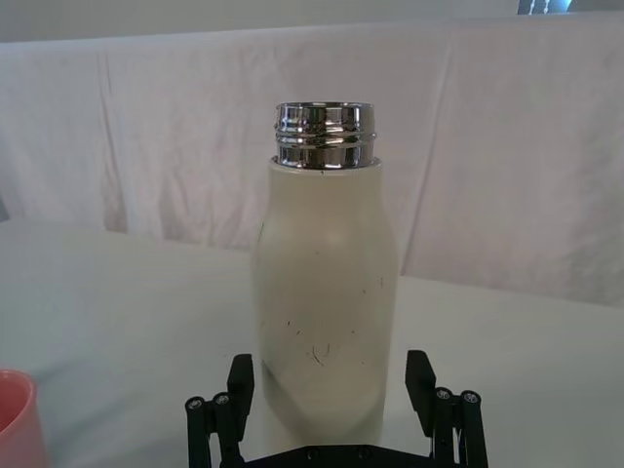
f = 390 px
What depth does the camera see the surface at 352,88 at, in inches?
19.6 inches.

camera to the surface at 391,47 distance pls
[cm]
46.8 centimetres.

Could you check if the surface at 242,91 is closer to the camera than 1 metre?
Yes.

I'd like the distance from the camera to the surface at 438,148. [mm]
487 millimetres.

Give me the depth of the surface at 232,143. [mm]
590 millimetres.

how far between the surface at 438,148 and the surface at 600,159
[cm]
18.2 centimetres.

